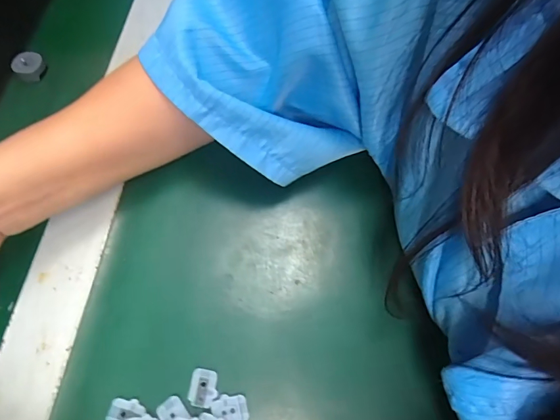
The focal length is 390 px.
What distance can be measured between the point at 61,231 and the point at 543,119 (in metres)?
0.298

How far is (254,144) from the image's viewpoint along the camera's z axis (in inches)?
10.12

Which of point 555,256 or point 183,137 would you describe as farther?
point 183,137

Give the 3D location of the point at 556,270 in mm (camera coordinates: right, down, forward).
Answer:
(121, 27, 185)

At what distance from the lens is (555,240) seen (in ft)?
0.610

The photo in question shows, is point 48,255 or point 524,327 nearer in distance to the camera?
point 524,327

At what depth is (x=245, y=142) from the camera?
255 mm

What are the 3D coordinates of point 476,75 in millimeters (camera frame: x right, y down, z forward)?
(78, -54, 163)

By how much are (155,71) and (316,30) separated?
103mm

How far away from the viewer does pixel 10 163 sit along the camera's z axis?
21.3cm

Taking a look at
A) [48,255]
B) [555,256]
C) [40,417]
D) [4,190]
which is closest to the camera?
[555,256]

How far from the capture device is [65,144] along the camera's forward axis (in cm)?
22.6

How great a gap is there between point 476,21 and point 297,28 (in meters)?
0.094

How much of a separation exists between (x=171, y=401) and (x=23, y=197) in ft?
0.503

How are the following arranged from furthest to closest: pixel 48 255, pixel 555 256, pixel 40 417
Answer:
pixel 48 255, pixel 40 417, pixel 555 256

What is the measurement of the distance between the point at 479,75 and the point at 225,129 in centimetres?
14.3

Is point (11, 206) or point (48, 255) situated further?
point (48, 255)

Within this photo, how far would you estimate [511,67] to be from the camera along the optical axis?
159 mm

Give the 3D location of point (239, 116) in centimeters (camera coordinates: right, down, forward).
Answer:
(-2.7, -6.0, 24.6)

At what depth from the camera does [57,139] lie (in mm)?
224

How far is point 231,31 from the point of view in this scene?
25.6cm

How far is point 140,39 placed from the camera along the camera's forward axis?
36.4 cm

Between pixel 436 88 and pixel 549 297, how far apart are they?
105 millimetres
